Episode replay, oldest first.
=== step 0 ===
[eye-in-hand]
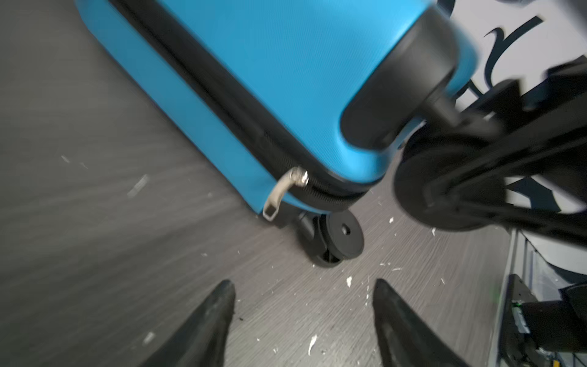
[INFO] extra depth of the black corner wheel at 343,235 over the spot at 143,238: 46 mm
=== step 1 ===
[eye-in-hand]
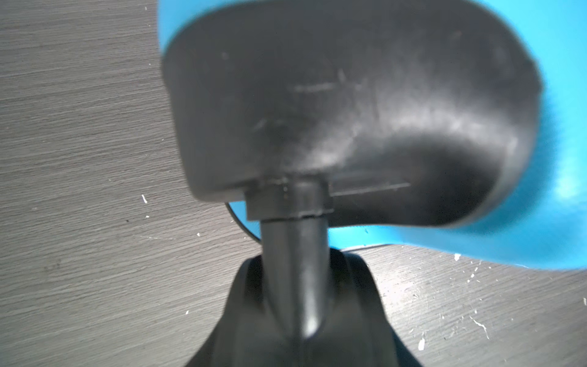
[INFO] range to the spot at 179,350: 208 mm
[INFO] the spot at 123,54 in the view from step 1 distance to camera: 242 mm
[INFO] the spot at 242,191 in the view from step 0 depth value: 215 mm
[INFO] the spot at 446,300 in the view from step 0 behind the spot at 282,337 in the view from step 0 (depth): 121 mm
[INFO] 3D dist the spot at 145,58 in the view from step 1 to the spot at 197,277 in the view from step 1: 245 mm
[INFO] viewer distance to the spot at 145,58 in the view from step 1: 244 mm
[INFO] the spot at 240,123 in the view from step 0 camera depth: 156 mm
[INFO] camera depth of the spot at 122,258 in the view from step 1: 213 mm
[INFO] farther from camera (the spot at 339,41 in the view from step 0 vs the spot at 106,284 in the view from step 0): The spot at 106,284 in the view from step 0
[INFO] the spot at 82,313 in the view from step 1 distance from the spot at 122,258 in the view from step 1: 58 mm
